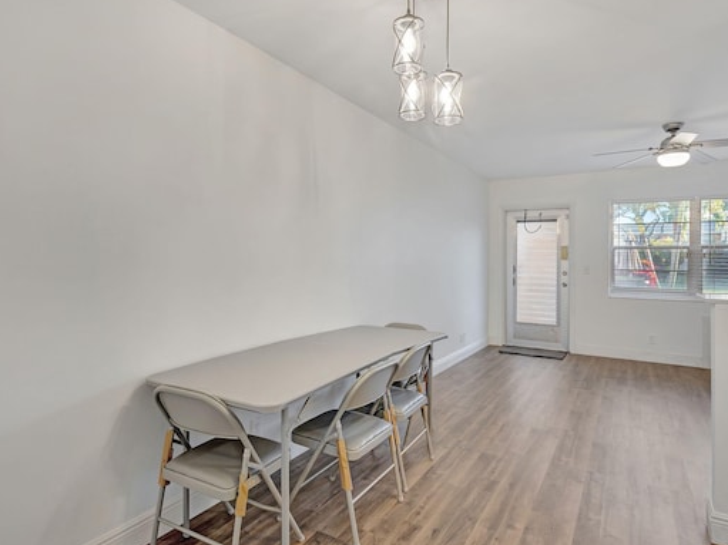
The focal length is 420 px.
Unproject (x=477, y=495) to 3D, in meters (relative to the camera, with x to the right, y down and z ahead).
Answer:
(0.65, 1.27, 2.44)

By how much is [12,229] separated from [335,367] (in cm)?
140

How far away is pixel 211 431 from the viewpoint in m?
1.70

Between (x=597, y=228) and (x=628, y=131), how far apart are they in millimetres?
2044

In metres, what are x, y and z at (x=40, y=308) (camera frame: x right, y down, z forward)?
(-1.22, 0.13, 1.64)

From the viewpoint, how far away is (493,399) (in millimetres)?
4051

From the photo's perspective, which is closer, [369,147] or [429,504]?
[429,504]

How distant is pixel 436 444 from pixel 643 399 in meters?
2.35

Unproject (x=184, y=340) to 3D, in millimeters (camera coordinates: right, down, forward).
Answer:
(-893, 338, 2153)

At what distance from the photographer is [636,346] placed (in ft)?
18.0

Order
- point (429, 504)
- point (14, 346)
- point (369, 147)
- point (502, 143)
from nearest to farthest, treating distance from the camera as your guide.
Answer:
point (14, 346) → point (429, 504) → point (369, 147) → point (502, 143)

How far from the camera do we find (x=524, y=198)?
6.11 metres

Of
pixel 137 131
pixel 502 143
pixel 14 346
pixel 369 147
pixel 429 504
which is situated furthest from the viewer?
pixel 502 143

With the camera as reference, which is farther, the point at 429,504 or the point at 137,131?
the point at 429,504

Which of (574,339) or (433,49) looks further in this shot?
(574,339)

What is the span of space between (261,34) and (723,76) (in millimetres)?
2895

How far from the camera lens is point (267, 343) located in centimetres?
261

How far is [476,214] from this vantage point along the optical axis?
5.91 metres

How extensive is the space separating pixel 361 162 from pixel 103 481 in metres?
2.64

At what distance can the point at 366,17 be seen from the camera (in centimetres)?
214

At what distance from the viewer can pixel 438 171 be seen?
478 cm

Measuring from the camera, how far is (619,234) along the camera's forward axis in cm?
564

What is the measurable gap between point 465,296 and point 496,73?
3242 mm
